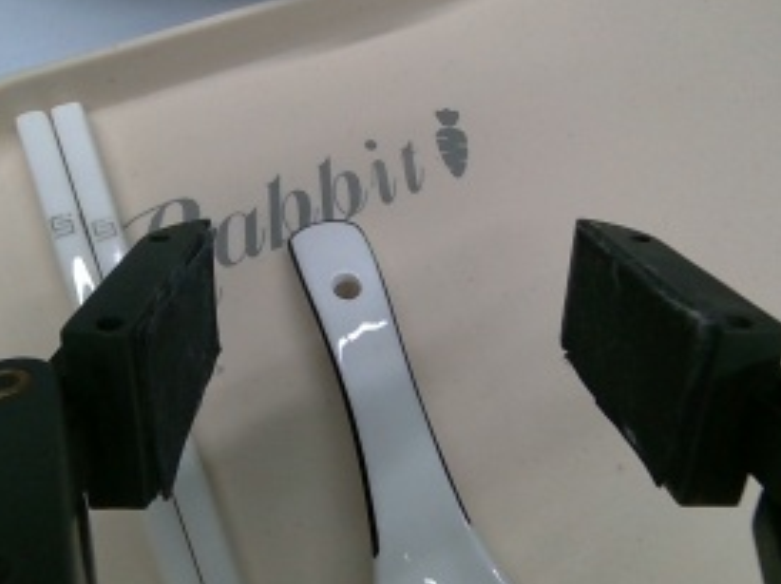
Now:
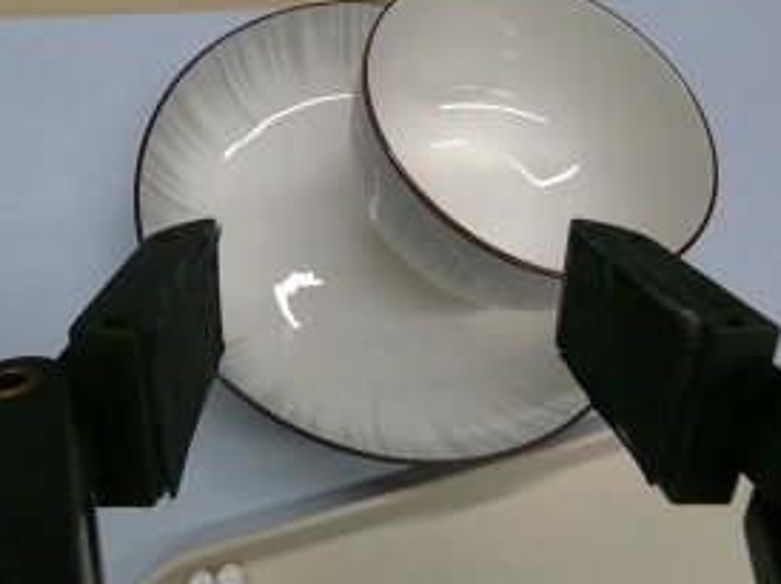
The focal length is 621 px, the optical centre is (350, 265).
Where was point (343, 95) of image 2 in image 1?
out of view
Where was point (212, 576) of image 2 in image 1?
[46, 117]
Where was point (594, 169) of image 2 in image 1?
out of view
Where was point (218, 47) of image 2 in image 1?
out of view
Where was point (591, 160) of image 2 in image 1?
out of view
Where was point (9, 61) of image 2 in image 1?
out of view
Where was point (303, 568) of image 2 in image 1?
[166, 110]
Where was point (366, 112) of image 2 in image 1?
out of view
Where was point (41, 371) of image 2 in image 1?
on the gripper
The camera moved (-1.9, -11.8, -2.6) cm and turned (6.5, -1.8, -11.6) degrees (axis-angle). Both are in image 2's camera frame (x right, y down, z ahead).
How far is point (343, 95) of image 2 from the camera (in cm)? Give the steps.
In image 1: out of view, so can't triangulate
Depth ≈ 25.7 cm
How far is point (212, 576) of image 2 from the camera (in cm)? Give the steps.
In image 1: (46, 117)
Lens distortion: small
With the camera's turn undone = (46, 117) rotated by (-6.5, 1.8, 11.6) degrees = (104, 137)
Shift in y = 137 - 576 = -439 px
Pixels from centre = 137 - 265 = -128 px
Depth = (focal length * move down - pixels from centre * move ahead) / shift = (621 * (-11.8) - (-128) * (-2.6)) / (-439) = (-7327.8 - 332.8) / (-439) = -7660.6 / (-439) = 17.5 cm
